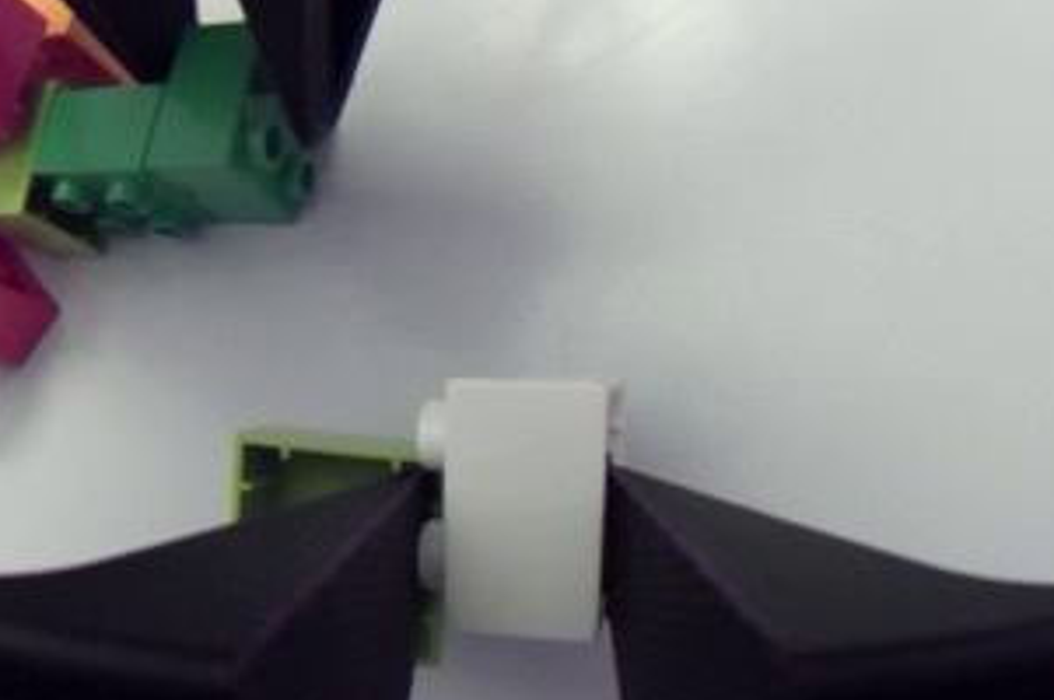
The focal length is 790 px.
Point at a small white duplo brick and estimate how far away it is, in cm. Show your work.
Pixel: (519, 435)
Opposite edges: (446, 511), (604, 511)
Size in the image = 604 − 446 = 158 px
Real size ≈ 1.8 cm
Depth = focal length × real size ÷ size in the image = 790 × 1.8 ÷ 158 = 9.0 cm
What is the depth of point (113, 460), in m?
0.155
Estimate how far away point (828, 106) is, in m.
0.150
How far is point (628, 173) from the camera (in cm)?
15.3
